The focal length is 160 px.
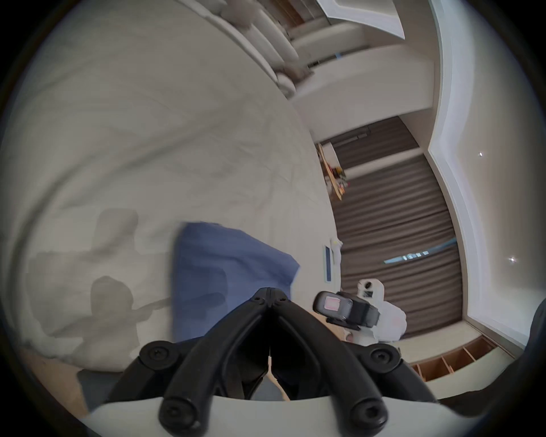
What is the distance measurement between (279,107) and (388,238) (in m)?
2.802

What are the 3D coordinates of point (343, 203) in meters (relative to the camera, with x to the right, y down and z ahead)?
(1.428, -0.315, 3.052)

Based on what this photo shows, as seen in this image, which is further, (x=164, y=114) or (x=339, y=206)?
(x=339, y=206)

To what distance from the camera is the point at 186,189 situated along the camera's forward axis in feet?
0.634

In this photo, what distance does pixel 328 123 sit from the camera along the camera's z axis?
1.830 metres

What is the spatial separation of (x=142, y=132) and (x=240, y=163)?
192 millimetres

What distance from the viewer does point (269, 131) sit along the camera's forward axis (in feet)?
1.509

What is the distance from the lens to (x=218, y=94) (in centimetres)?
28.2

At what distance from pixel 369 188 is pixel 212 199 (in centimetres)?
332.5

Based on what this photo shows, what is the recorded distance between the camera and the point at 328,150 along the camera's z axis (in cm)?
186.1

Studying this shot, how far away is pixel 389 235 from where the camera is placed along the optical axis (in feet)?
7.825

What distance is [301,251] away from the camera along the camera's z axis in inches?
17.66

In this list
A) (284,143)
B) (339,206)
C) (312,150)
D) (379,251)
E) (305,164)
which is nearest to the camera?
(284,143)

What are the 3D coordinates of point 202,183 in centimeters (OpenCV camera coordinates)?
(-10.3, -5.2, 21.8)

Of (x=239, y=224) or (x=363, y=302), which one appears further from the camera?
(x=239, y=224)

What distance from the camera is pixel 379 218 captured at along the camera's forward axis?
255.9cm

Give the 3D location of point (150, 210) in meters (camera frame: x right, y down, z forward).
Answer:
(-0.135, -0.009, 0.145)

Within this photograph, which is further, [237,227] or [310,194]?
[310,194]

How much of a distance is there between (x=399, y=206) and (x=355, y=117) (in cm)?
180.3

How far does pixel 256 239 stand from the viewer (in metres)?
0.297

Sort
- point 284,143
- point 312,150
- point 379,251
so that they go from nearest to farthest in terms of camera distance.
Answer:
point 284,143
point 312,150
point 379,251

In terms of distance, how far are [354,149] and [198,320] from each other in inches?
154.37

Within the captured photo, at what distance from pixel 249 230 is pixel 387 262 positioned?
2.951 meters
